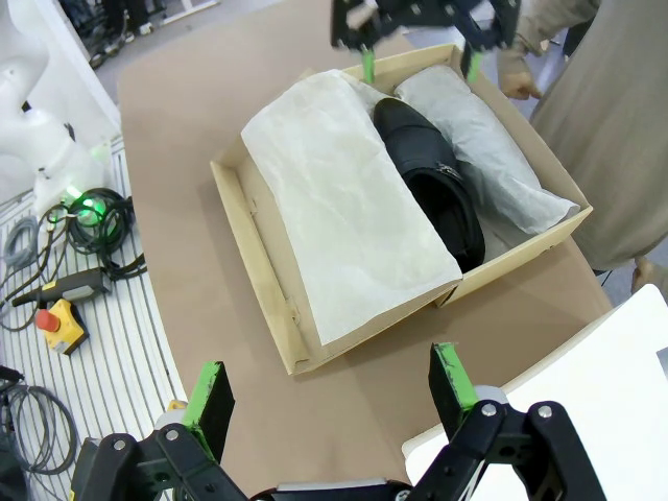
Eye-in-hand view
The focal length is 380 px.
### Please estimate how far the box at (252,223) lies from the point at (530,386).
410 millimeters.

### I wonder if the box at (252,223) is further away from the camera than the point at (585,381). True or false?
True.

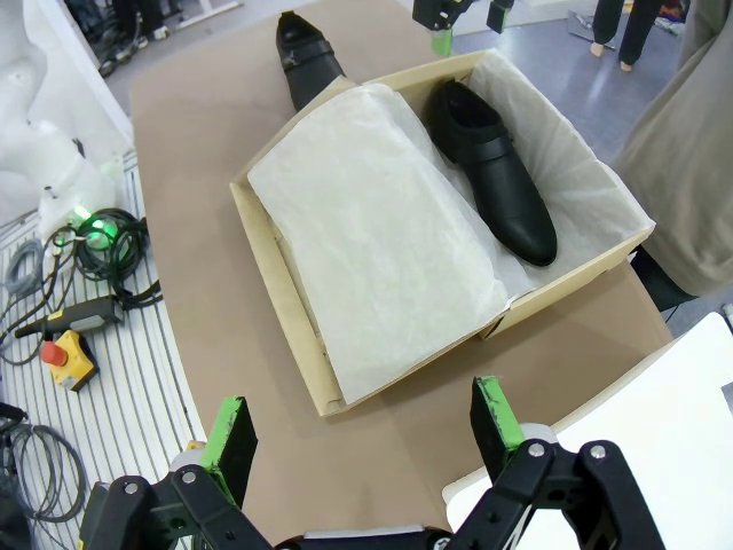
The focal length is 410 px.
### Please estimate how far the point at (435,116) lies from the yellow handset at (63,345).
708 millimeters.

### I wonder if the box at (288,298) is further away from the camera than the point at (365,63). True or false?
False.

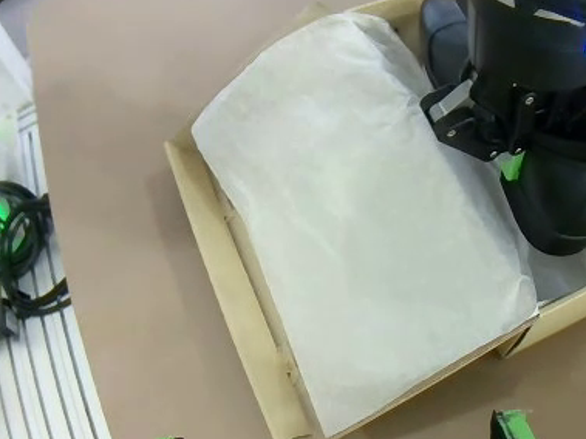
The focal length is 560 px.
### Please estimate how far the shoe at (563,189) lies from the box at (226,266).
302 millimeters.

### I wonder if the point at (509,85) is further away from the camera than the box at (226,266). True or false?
False.

